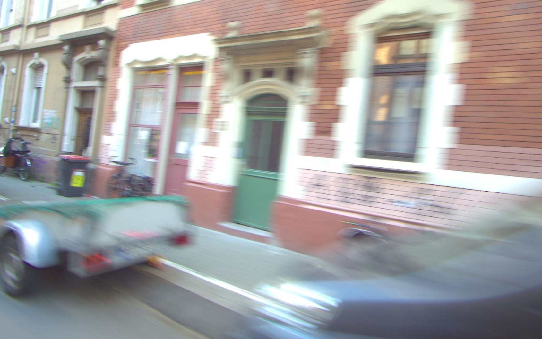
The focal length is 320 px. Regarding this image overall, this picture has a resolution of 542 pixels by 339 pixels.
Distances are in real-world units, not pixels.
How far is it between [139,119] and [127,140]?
2.15 ft

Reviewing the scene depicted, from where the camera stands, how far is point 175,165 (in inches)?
312

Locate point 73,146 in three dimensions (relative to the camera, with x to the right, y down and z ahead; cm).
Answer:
(-655, -72, 1027)

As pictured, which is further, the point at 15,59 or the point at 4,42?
the point at 4,42

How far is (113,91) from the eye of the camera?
894 cm

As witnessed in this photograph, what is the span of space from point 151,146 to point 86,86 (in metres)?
3.44

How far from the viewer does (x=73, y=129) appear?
33.5ft

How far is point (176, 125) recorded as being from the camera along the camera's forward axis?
801 cm

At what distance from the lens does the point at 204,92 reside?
7.14 m

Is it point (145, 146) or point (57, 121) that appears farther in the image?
point (57, 121)

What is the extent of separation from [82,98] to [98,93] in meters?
1.55

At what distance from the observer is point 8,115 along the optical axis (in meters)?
12.0

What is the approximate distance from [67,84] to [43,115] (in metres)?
1.75

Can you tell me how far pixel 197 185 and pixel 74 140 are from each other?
19.4 ft

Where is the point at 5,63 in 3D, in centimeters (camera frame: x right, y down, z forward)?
(-1067, -401, 1250)

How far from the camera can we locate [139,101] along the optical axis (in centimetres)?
917

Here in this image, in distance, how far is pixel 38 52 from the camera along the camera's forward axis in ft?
37.6

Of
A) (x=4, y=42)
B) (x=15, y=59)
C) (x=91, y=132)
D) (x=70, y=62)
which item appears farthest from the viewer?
(x=4, y=42)

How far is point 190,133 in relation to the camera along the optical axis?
8.03 m

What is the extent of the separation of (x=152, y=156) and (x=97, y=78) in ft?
9.95

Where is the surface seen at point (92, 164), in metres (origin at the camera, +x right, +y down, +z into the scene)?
(-5.32, -0.15, 9.17)

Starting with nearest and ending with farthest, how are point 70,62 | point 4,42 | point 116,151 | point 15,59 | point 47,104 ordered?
point 116,151 → point 70,62 → point 47,104 → point 15,59 → point 4,42
